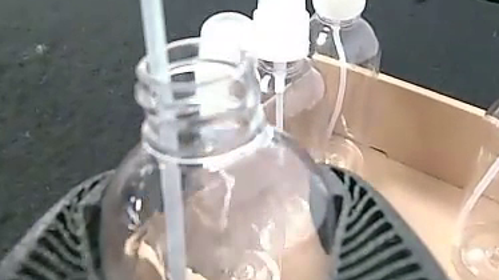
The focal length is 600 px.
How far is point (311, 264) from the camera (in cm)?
10.5
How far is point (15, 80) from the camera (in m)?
0.38
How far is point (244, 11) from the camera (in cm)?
42.4
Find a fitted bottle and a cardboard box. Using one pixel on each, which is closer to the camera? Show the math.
Fitted bottle: pixel (254, 251), depth: about 10.6 cm
Cardboard box: pixel (426, 134), depth: about 30.5 cm
Compare the depths: 10.6 < 30.5
Closer: fitted bottle
